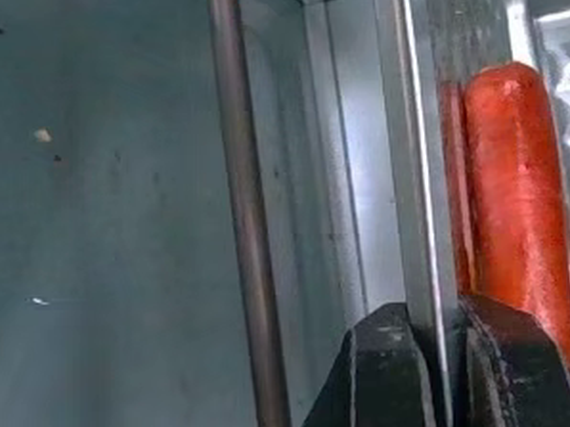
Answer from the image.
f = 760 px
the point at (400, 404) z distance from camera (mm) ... 68
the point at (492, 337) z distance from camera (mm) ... 75
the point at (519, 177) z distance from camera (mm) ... 118
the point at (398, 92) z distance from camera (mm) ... 88
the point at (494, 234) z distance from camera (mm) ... 117
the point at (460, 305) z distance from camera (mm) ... 81
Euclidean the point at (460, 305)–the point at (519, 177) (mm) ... 43
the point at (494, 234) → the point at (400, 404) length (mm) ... 55
